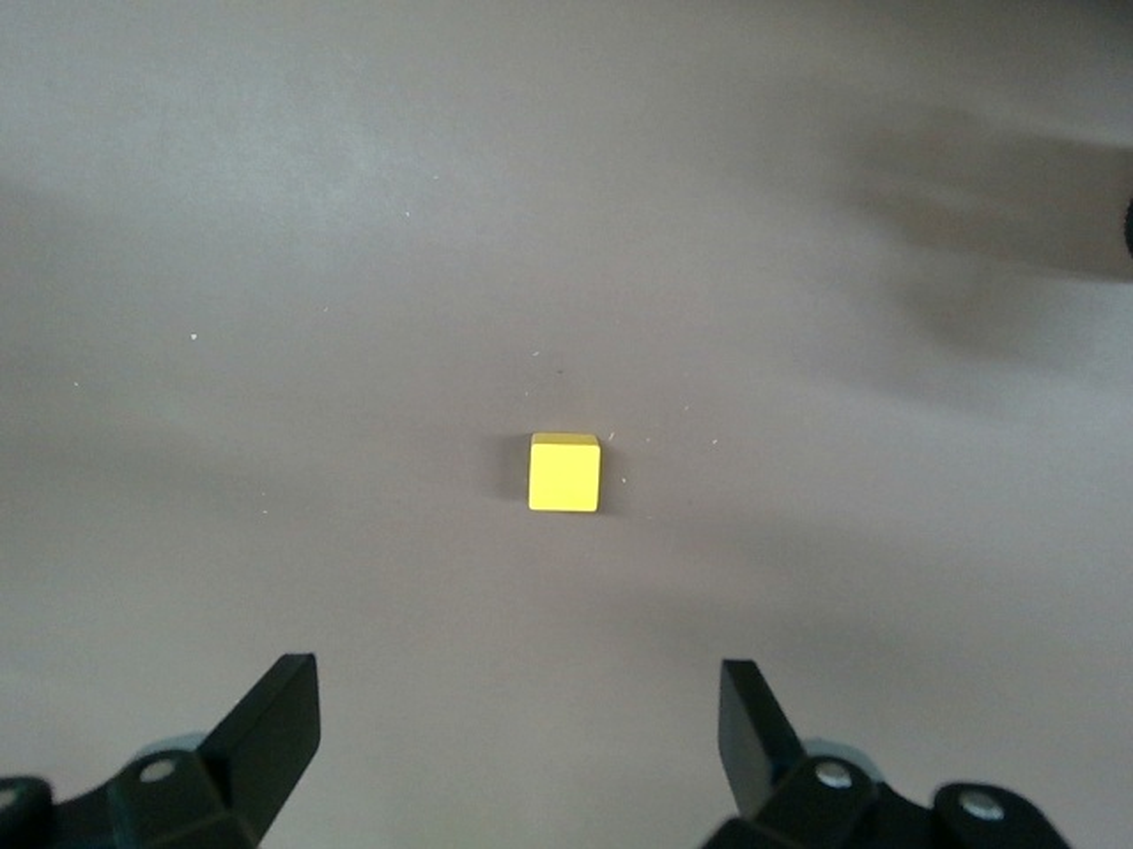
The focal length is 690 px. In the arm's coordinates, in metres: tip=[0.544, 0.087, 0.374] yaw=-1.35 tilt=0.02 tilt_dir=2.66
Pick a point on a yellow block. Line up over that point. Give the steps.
Yellow block: at (567, 471)
Where the gripper would land: (556, 451)
Error right in the image ≈ 0.008 m
Error up in the image ≈ -0.015 m
Image right, in the arm's axes = (cos(yaw), sin(yaw)) = (cos(-1.35), sin(-1.35)) = (0.219, -0.976)
Image up, in the arm's axes = (-sin(yaw), cos(yaw)) = (0.976, 0.219)
Move = error right × image right + error up × image up = 0.008 × (0.219, -0.976) + (-0.015) × (0.976, 0.219) = (-0.013, -0.011) m
New position = tip + move = (0.544, 0.087) + (-0.013, -0.011) = (0.531, 0.076) m
Length of the move = √((-0.013)² + (-0.011)²) = 0.017 m
Lined up before the move (within 0.02 m)? 0.017 < 0.02, so yes
